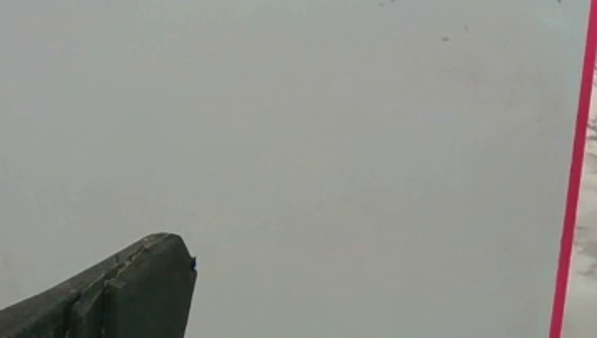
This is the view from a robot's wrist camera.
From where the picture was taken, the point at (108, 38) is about 0.41 m away.
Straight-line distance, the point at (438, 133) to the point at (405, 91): 0.03 m.
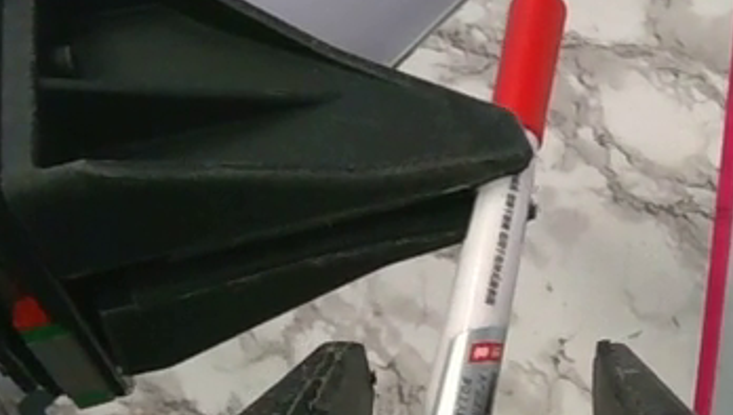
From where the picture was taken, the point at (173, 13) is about 0.18 m away.
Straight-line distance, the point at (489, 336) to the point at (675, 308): 0.30 m.
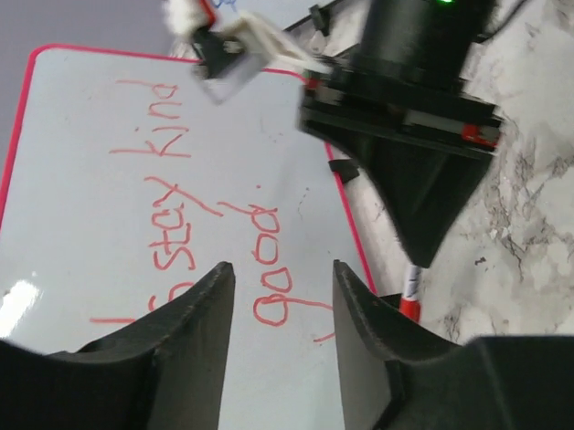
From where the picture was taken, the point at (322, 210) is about 0.39 m away.
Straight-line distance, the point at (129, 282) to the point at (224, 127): 0.19 m.
